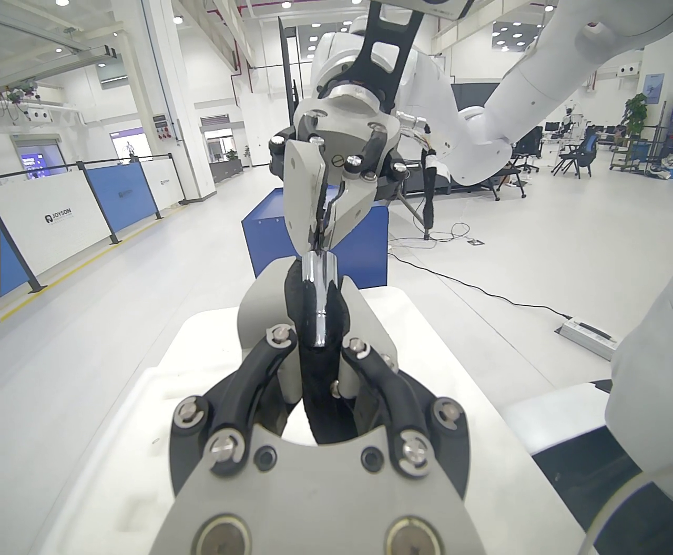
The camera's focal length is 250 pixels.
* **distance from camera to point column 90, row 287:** 2.35 m.
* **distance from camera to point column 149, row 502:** 0.27 m.
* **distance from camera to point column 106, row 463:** 0.31 m.
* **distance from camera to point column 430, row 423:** 0.07 m.
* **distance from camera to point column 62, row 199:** 2.86 m.
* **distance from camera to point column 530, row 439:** 0.53 m.
